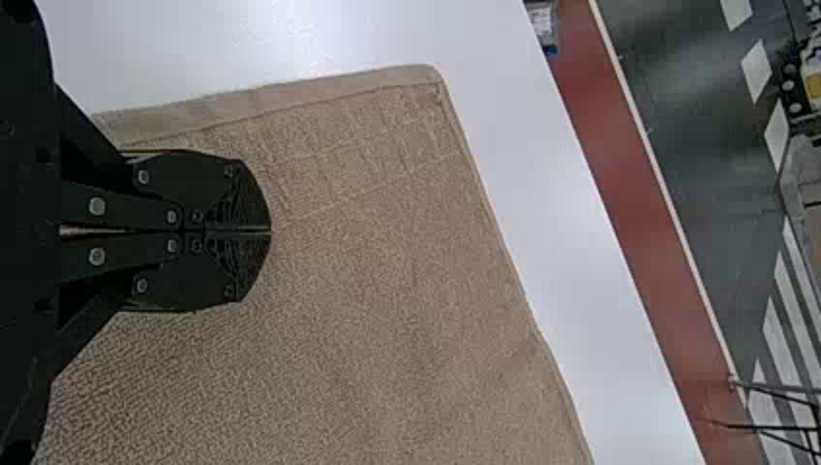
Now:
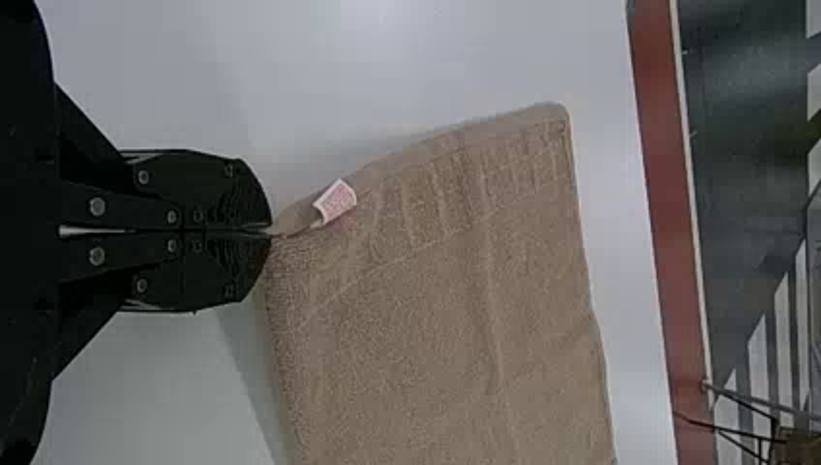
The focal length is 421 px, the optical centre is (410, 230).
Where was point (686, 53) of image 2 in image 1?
[621, 55]
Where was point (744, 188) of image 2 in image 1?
[713, 175]
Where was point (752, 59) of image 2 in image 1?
[685, 55]
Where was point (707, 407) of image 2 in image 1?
[742, 407]
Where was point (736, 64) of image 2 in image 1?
[672, 62]
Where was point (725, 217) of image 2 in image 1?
[703, 206]
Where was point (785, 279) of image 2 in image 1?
[779, 258]
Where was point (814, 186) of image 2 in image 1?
[779, 163]
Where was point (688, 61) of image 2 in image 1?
[625, 61]
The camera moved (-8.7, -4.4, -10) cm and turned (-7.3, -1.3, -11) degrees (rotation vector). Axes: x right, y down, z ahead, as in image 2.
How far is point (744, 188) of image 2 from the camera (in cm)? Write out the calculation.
Same point in image 1: (713, 175)
Lens distortion: small
Corrected for the turn = (713, 175) rotated by (7.3, 1.3, 11) degrees = (743, 181)
Disparity in y = 181 - 188 = -7 px, too small to triangulate
Estimated depth ≈ 353.4 cm
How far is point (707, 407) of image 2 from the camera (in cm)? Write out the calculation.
Same point in image 1: (742, 407)
Lens distortion: small
Corrected for the turn = (742, 407) rotated by (7.3, 1.3, 11) degrees = (706, 407)
Disparity in x = 706 - 707 = -1 px, too small to triangulate
Estimated depth ≈ 317.8 cm
